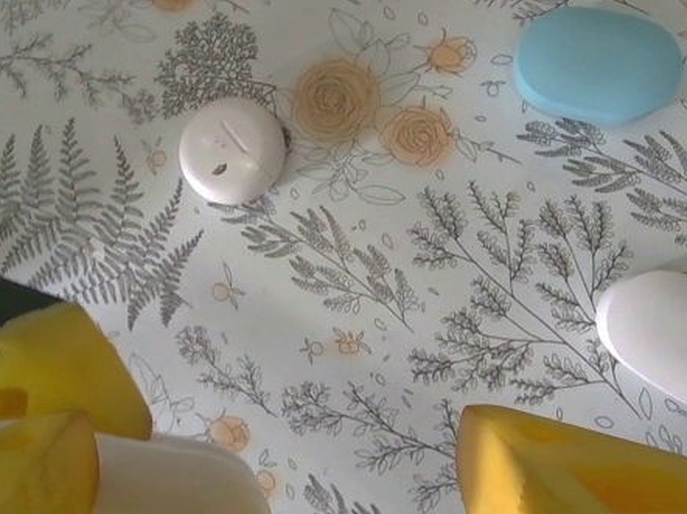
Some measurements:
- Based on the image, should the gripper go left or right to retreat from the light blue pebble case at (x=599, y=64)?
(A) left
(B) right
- A
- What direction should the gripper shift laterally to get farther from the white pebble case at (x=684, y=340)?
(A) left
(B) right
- A
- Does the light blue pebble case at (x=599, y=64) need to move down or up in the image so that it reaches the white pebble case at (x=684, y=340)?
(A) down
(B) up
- A
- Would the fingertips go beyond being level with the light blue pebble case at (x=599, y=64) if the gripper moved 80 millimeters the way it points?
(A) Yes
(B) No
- B
